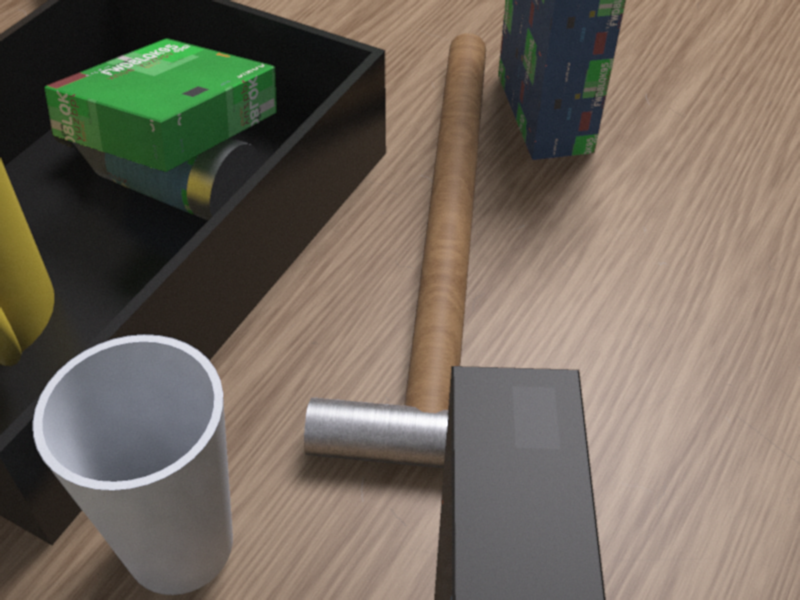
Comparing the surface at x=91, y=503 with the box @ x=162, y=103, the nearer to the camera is the surface at x=91, y=503.
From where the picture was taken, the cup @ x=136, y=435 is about 38.8 cm away.
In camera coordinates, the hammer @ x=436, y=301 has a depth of 47.3 cm.
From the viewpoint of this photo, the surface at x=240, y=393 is 46.7 cm away.
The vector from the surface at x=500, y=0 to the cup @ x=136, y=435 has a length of 45.7 cm.
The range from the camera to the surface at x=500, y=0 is 70.1 cm.
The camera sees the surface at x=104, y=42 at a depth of 61.0 cm.
